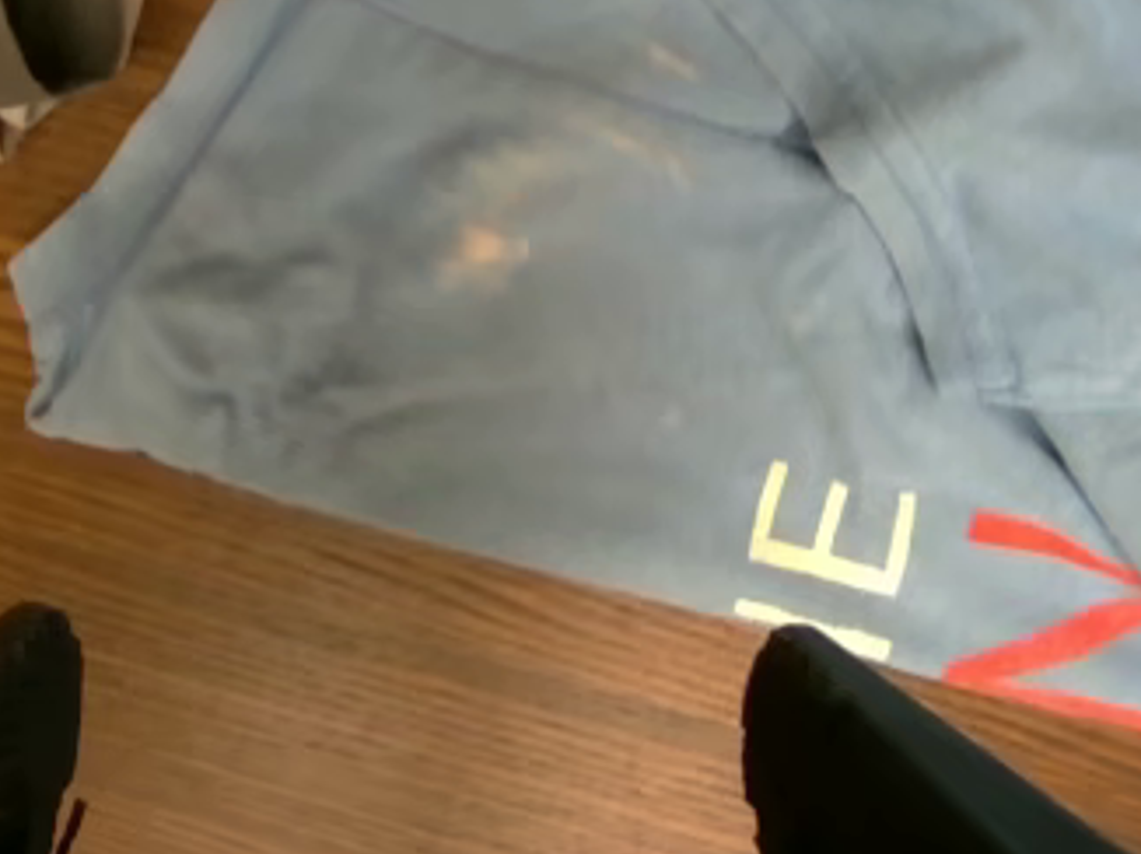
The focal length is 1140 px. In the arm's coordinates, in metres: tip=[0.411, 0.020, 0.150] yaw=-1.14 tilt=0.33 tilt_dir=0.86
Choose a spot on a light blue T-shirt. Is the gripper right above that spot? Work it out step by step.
Light blue T-shirt: pixel (803, 211)
Going straight down, the gripper lands at: (518, 310)
Offset right in the picture: about 0.059 m
Offset up in the picture: about 0.023 m
Picture right, in the arm's axes = (cos(yaw), sin(yaw)) = (cos(-1.14), sin(-1.14)) = (0.418, -0.909)
Picture up, in the arm's axes = (-sin(yaw), cos(yaw)) = (0.909, 0.418)
Move = offset right * picture right + offset up * picture up = 0.059 * (0.418, -0.909) + 0.023 * (0.909, 0.418) = (0.046, -0.044) m
Goal = tip + move = (0.411, 0.020) + (0.046, -0.044) = (0.457, -0.024) m
Distance to move = sqrt(0.046^2 + (-0.044)^2) = 0.064 m
Lined up (within 0.02 m)? 0.064 >= 0.02, so no
